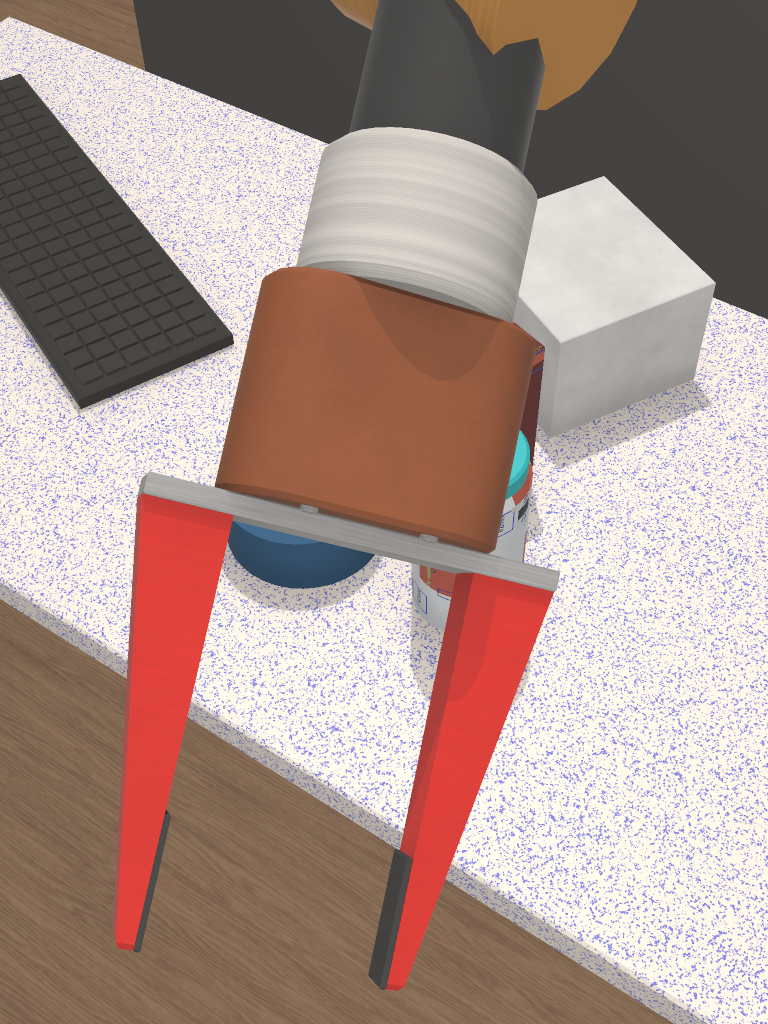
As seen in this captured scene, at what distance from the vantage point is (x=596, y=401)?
0.954 metres

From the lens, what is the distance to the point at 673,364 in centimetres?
96.8

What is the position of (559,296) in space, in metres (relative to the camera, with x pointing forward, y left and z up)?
(0.915, -0.122, 0.150)

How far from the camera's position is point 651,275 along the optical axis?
36.51 inches

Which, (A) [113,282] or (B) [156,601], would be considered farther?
(A) [113,282]

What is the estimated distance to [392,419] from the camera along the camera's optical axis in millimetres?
350

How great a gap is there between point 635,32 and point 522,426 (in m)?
0.475

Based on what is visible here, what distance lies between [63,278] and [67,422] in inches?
5.76

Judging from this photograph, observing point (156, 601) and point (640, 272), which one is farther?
point (640, 272)

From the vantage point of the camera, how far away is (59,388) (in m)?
1.002

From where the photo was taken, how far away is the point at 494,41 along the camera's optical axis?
0.358 m

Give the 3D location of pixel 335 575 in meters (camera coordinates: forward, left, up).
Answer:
(0.874, 0.032, -0.042)

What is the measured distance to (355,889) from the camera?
137.5cm

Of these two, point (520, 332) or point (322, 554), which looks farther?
point (322, 554)

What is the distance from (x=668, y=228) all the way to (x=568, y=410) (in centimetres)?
41.1

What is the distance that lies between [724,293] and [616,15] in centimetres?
93.4

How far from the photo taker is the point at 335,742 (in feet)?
2.635
